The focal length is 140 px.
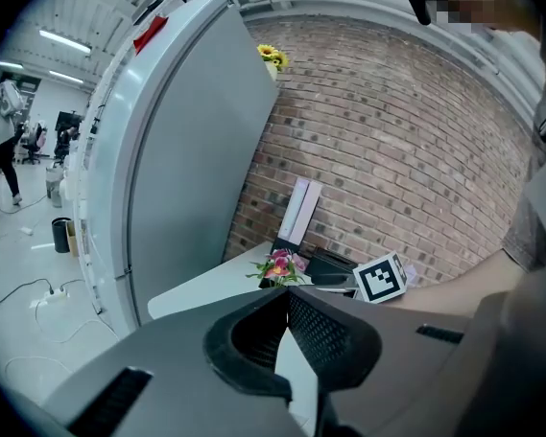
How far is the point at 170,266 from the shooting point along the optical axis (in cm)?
46.0

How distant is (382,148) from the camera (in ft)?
1.758

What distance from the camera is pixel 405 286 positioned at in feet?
0.523

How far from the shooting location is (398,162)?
0.516m

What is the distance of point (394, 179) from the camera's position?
1.747ft

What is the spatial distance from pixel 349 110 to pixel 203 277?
932 mm

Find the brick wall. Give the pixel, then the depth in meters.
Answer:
[391, 149], 0.521 meters

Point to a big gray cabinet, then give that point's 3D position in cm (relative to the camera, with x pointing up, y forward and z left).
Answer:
(188, 159), at (17.1, 37.8, 25.0)

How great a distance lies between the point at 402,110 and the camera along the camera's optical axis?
0.465m

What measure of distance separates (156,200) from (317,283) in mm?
470

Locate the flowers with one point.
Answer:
(280, 266)

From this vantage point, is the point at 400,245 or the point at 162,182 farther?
the point at 400,245

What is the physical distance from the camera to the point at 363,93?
525mm

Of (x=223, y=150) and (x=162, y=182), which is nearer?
(x=162, y=182)

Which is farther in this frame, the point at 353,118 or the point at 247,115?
the point at 353,118

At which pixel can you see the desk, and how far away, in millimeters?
(208, 288), 335 millimeters

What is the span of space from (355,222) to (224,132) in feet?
2.188

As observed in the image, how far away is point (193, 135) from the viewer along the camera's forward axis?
354 millimetres

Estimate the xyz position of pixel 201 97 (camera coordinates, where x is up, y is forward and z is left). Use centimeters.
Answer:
(33.3, 30.9, 20.4)

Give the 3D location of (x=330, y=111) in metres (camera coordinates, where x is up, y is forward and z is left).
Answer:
(0.549, 0.598, -0.287)

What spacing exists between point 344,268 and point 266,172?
585 mm
